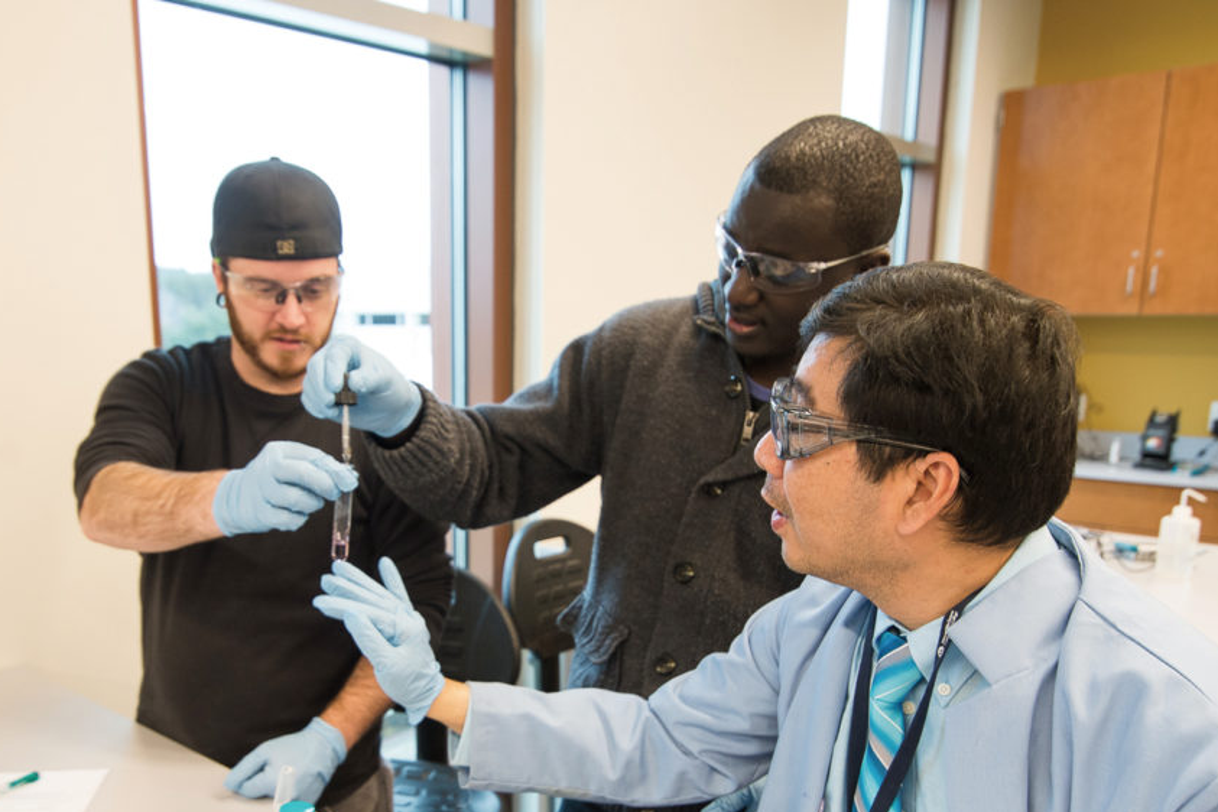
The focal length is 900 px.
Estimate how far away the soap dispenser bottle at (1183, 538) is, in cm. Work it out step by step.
Edge pixels: (1186, 488), (1172, 576)
Physical size ≈ 25.3 cm
Size in pixels = √((1186 - 1172)² + (576 - 488)²) = 89 px
Depth = focal length × physical size / size in pixels = 900 × 25.3 / 89 = 255.8 cm
